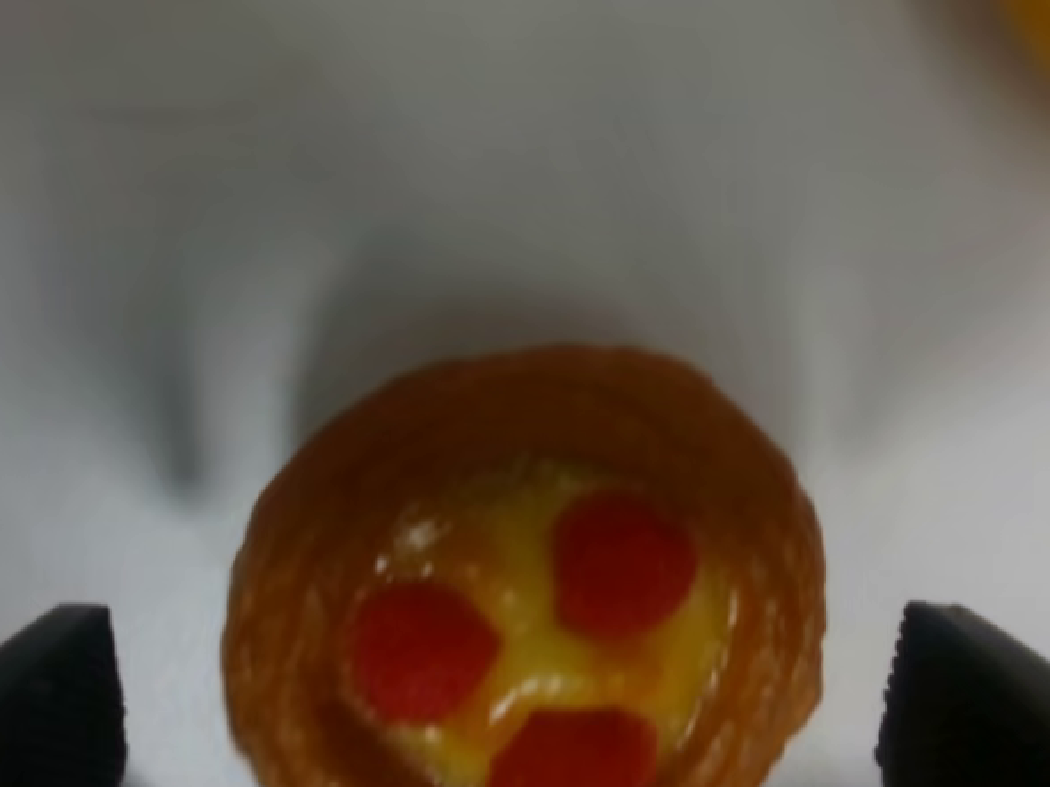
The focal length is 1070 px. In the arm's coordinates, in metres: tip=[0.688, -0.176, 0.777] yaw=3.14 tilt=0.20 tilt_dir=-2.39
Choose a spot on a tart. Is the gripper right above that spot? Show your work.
Tart: pixel (525, 599)
Where the gripper would land: (522, 693)
Offset right in the image ≈ 0.000 m
Offset up in the image ≈ 0.011 m
Image right, in the arm's axes = (cos(yaw), sin(yaw)) = (cos(3.14), sin(3.14)) = (-1.000, 0.002)
Image up, in the arm's axes = (-sin(yaw), cos(yaw)) = (-0.002, -1.000)
Move = offset right × image right + offset up × image up = 0.000 × (-1.000, 0.002) + 0.011 × (-0.002, -1.000) = (0.000, -0.011) m
Target = tip + move = (0.688, -0.176) + (0.000, -0.011) = (0.688, -0.187) m
Length of the move = √(0.000² + (-0.011)²) = 0.011 m
Lined up (within 0.02 m)? 0.011 < 0.02, so yes
